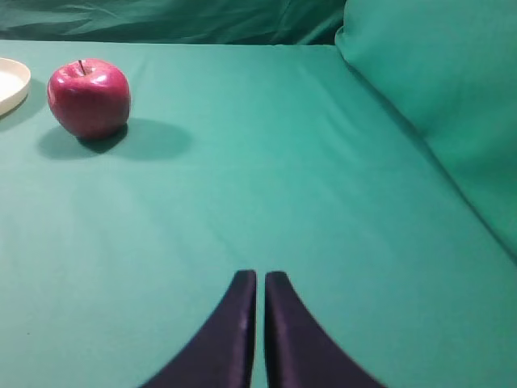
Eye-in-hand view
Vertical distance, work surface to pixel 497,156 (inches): 2.0
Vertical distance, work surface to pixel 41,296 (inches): 0.0
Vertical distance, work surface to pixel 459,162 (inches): 0.9
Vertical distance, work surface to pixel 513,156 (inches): 2.4
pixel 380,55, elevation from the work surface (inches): 2.0
